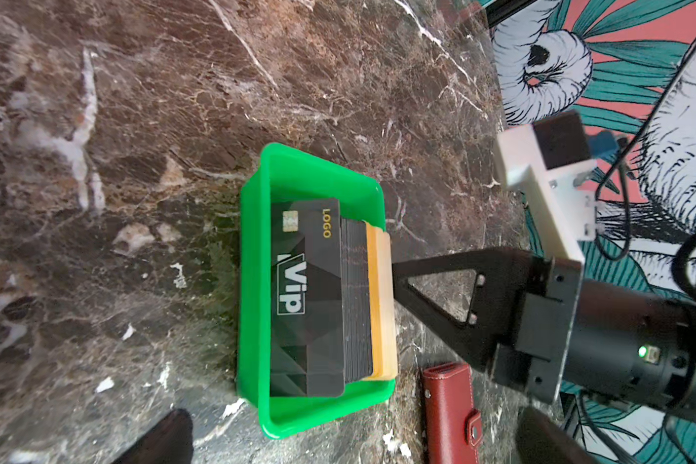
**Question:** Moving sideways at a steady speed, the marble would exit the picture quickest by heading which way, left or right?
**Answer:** left

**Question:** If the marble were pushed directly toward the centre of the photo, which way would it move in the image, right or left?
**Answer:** right

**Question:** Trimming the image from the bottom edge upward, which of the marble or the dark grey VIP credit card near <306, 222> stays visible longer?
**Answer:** the marble

